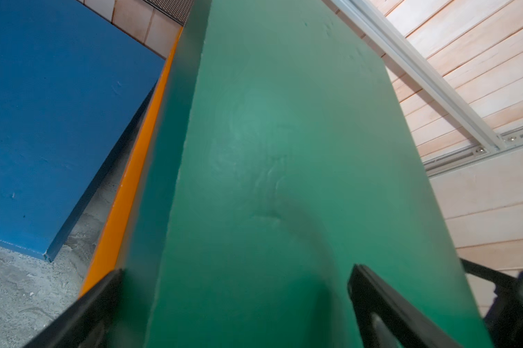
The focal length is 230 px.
Say whether the arm needs to shift left or right to align with the blue shoebox at (20, 105). -> Left
how far do the fingers have to go forward to get to the blue shoebox at (20, 105)
Measure in centimetres. -> Approximately 21.1 centimetres
